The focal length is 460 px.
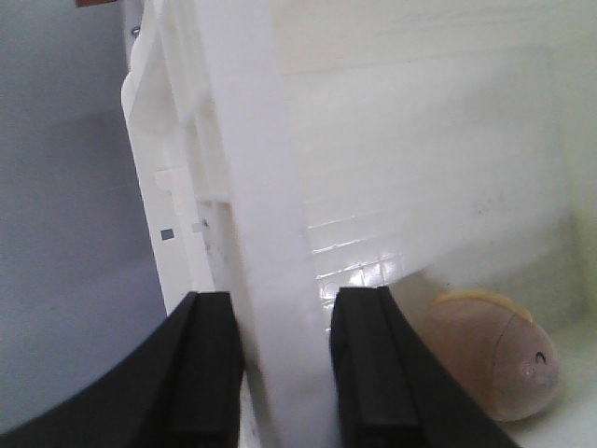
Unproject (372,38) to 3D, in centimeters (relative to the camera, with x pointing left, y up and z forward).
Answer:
(-5.8, 11.1, 31.2)

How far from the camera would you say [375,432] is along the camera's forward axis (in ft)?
0.219

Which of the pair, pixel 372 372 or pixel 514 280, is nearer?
pixel 372 372

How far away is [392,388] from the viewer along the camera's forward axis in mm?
73

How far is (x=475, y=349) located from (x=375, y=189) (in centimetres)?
13.7

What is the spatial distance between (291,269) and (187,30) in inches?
2.33

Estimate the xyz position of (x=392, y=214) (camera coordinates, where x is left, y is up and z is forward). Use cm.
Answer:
(-8.3, -0.9, 36.5)

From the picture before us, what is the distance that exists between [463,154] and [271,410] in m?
0.340

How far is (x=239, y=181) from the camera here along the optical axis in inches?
3.71

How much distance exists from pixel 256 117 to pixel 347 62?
0.266 m

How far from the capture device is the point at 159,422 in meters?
0.069

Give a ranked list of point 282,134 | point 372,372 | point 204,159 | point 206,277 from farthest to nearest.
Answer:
point 206,277 > point 204,159 > point 282,134 > point 372,372

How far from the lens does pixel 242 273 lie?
3.72 inches

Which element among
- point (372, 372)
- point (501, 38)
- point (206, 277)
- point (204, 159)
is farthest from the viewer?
point (501, 38)

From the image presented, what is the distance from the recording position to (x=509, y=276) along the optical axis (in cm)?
39.4

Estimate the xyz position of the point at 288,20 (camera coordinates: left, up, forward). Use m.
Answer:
(-0.001, 0.100, 0.253)

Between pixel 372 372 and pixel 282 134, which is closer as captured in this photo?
pixel 372 372

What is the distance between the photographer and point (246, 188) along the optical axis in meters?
0.094

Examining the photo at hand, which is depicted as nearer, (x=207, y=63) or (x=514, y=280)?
(x=207, y=63)

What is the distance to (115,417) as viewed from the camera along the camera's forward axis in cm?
6.5

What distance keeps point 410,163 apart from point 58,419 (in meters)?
0.340

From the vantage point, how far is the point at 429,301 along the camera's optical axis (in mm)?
361

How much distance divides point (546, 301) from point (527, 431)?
0.540 ft
